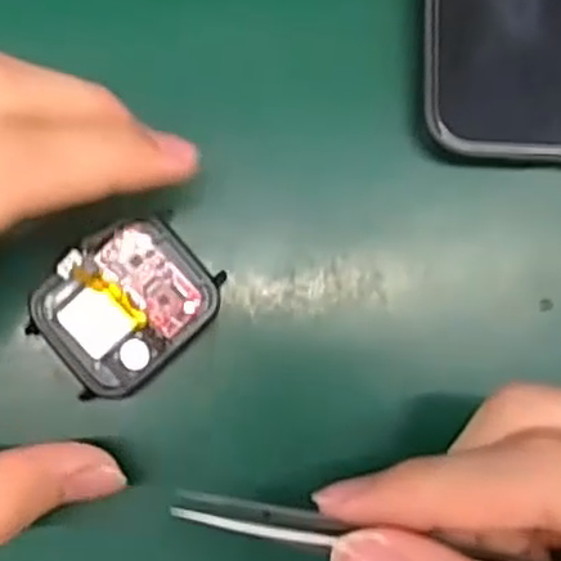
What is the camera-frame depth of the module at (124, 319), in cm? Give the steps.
Edge pixels: (59, 360), (185, 243)
Actual size across the view ≈ 4.6 cm
Apparent size = √((185 − 59)² + (360 − 243)²) = 172 px
Focal length ≈ 860 px
Depth = focal length × actual size / apparent size = 860 × 4.6 / 172 = 23.0 cm
